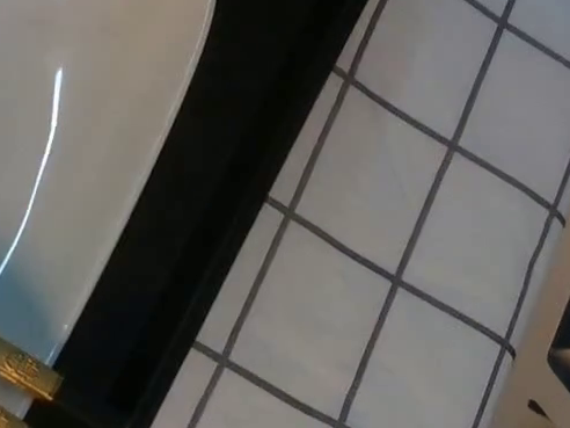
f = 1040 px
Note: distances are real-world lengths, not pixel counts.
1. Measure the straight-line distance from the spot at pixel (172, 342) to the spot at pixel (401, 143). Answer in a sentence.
It comes to 99 millimeters.
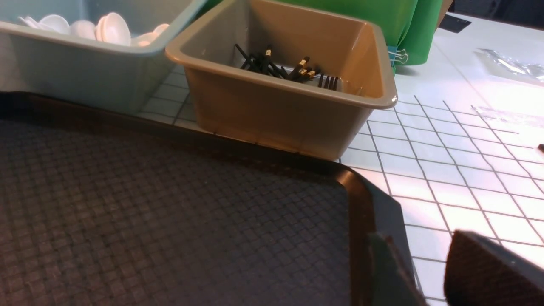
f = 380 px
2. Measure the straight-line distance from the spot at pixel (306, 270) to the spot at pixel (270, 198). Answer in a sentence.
It comes to 82 millimeters.
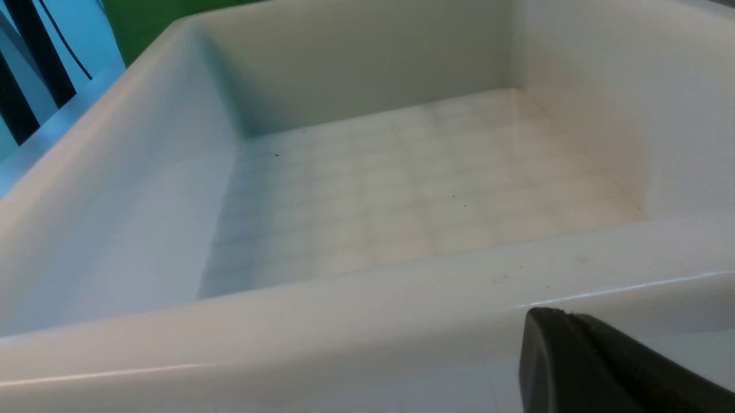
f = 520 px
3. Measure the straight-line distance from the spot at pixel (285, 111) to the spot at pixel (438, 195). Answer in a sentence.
It comes to 244 millimeters.
